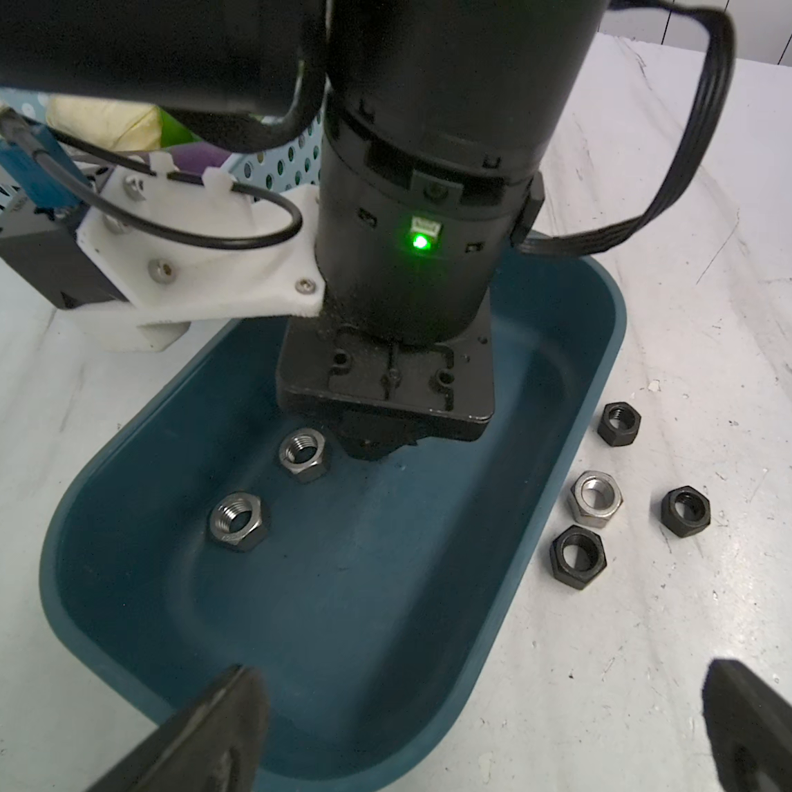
Q1. how far ahead along the gripper direction is the dark teal storage box seen at <330, 631>
Roughly is fine.
A1. roughly 79 millimetres

Q2. How far does the dark teal storage box seen at <330, 631> sit to either side of the jaws? Roughly is fine.
A2. left: 58 millimetres

